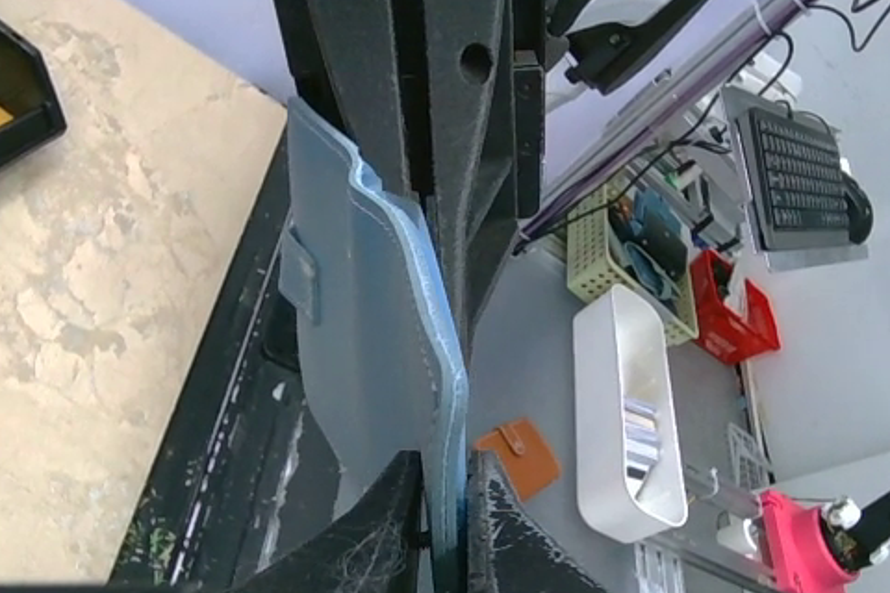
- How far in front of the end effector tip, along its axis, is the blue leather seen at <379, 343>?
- Something like 3 cm.
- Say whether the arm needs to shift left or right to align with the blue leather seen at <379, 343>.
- The answer is left.
